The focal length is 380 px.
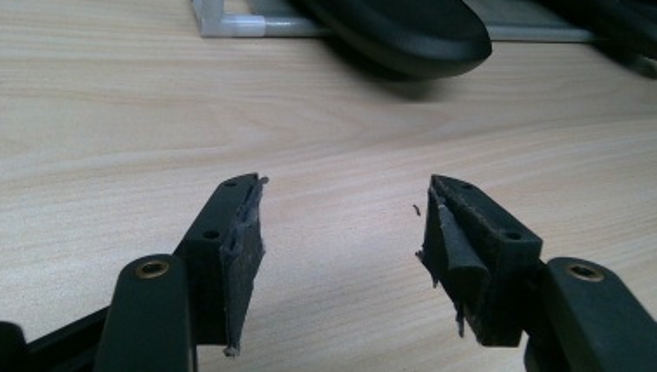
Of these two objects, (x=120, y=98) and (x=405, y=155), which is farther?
(x=405, y=155)

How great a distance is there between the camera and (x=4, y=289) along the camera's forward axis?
101 mm

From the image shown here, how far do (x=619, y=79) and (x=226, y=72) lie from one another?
328 millimetres

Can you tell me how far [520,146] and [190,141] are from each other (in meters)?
0.178

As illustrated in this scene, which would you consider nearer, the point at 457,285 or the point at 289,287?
the point at 457,285

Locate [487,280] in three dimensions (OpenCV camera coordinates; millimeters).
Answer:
(30, 18, 73)

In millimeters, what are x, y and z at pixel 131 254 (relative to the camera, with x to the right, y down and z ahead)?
(-63, 22, 117)

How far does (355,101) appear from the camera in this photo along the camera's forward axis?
0.663 feet

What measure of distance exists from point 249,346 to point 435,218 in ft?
0.215

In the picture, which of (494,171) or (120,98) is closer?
(120,98)

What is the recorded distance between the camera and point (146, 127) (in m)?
0.152

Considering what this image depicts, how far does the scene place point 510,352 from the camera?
0.434 feet

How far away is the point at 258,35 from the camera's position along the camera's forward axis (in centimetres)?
21.5

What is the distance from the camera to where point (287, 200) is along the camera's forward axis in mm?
148

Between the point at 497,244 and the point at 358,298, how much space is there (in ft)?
0.223

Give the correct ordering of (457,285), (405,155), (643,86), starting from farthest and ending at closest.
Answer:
(643,86) > (405,155) > (457,285)

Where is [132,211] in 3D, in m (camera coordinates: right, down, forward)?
(-0.068, 0.009, 0.127)

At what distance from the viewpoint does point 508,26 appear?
31.1cm

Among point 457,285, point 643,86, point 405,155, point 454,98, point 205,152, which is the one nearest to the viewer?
point 457,285

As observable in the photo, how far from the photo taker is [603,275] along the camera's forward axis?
0.219 feet

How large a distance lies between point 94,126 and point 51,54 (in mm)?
52

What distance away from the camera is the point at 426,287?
0.461 ft

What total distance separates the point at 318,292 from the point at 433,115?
0.131 m
